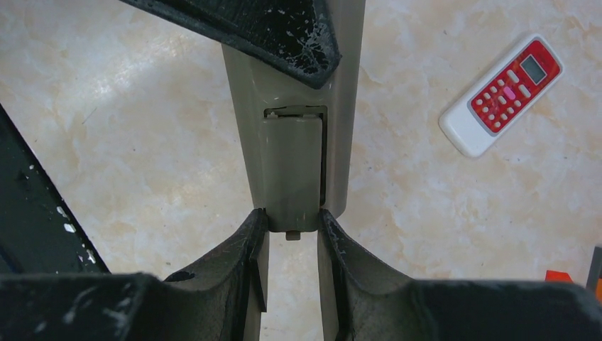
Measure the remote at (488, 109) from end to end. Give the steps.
Physical size ≈ 13.5 cm
Endpoints: (453, 143), (551, 49)
Apparent size = √((551 − 453)² + (143 − 49)²) = 136 px
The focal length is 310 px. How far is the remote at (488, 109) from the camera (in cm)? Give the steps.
Distance from the camera = focal length × physical size / apparent size = 310 × 13.5 / 136 = 30.8 cm
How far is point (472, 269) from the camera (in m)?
0.321
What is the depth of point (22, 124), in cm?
27.1
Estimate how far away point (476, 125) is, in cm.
29.5
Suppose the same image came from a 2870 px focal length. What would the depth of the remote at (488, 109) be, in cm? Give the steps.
Distance from the camera = focal length × physical size / apparent size = 2870 × 13.5 / 136 = 284.9 cm
